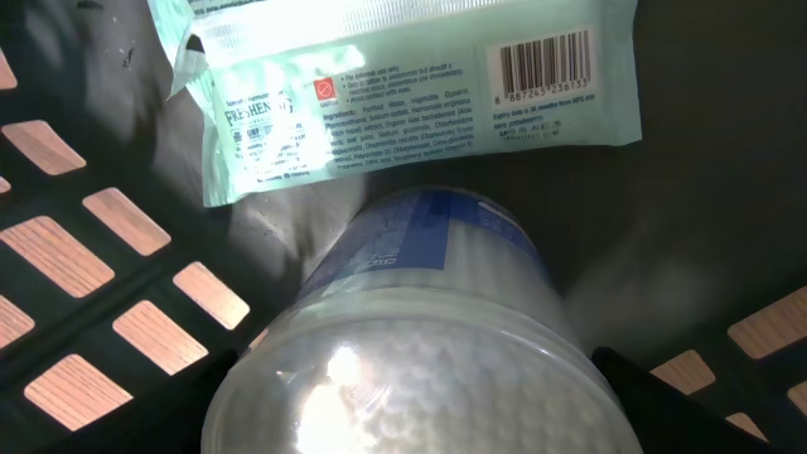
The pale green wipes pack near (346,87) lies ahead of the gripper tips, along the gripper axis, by 4.3 centimeters.
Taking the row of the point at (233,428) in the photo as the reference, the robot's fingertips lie above it.
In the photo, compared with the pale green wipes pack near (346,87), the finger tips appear lower.
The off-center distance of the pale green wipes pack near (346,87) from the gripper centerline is 1.5 centimeters to the left.
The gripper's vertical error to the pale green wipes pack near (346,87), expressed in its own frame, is 5.8 centimeters up.
